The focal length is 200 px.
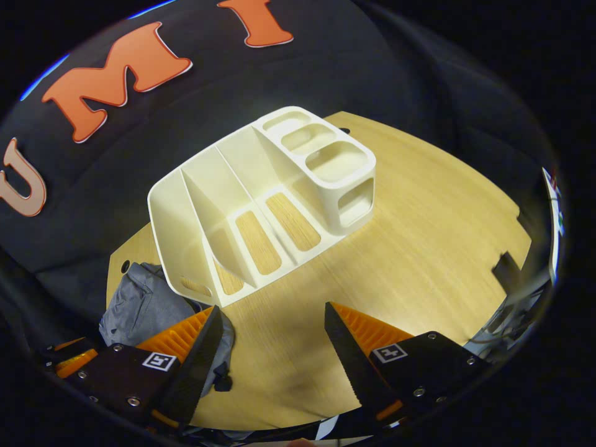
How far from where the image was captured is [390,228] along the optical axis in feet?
1.16

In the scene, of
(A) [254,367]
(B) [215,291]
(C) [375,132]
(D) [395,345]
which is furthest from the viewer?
(C) [375,132]

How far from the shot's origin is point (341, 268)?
34.1cm

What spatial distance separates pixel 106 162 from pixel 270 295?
537mm

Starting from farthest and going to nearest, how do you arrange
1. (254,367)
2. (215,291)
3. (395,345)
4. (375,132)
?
(375,132)
(215,291)
(254,367)
(395,345)

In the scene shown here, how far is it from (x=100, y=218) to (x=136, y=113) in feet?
1.25

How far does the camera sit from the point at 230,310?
1.110 ft

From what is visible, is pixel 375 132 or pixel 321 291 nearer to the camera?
pixel 321 291

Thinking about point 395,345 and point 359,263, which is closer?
point 395,345

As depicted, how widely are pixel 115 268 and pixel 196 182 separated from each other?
0.56 meters

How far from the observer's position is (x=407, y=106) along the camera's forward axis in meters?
0.60

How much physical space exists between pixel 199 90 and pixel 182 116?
87 millimetres

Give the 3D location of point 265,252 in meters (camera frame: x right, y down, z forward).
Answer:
(-0.065, 0.066, 0.393)

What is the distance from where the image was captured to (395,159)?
1.404ft

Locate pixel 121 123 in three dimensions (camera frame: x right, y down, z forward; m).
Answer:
(-0.388, -0.275, 0.258)

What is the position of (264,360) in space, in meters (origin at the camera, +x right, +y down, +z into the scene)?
(-0.046, 0.276, 0.270)

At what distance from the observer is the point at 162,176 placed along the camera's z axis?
0.44 m

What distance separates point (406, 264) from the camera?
311 millimetres

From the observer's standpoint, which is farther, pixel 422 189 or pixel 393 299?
pixel 422 189

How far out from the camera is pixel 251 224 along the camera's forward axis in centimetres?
43.3

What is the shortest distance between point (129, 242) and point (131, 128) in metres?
0.48

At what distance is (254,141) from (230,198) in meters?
0.16

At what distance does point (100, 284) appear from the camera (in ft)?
1.51
